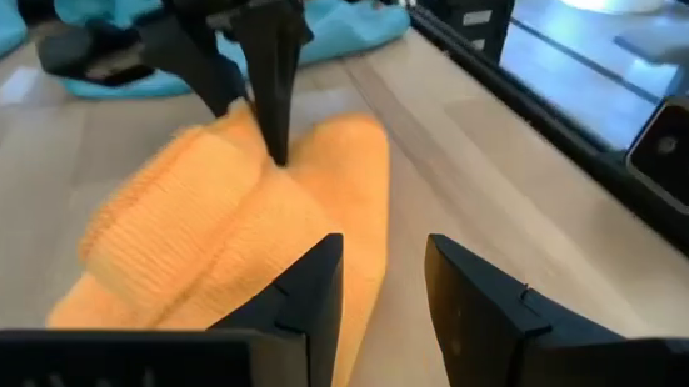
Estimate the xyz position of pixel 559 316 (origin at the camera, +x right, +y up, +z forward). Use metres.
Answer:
(0.034, -0.019, 0.063)

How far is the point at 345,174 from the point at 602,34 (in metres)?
2.792

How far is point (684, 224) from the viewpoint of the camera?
19.6 centimetres

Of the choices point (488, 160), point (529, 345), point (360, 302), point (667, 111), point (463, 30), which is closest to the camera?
point (529, 345)

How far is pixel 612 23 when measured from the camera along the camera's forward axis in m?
2.477

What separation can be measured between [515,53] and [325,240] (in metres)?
2.397

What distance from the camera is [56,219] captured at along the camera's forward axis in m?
0.210

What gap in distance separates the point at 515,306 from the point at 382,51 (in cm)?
32.0

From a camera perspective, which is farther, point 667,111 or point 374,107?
point 374,107

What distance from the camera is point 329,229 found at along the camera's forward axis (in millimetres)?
192

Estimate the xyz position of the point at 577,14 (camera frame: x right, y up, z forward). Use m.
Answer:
(1.528, 1.178, 2.595)

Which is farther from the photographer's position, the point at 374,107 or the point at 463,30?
the point at 463,30

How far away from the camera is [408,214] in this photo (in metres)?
0.210

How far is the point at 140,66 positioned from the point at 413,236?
0.190m

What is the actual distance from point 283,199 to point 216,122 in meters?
0.050

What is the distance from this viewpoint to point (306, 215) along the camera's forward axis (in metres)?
0.192

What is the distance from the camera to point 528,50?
2.190 m

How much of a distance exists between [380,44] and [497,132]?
0.495ft

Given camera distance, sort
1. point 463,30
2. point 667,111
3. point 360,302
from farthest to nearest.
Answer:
point 463,30
point 667,111
point 360,302

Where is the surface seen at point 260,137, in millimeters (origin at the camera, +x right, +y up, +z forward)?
(-44, 29, 213)

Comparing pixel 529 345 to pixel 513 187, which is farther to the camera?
pixel 513 187

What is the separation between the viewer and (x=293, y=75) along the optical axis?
9.02 inches

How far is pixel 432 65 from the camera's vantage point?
333 millimetres
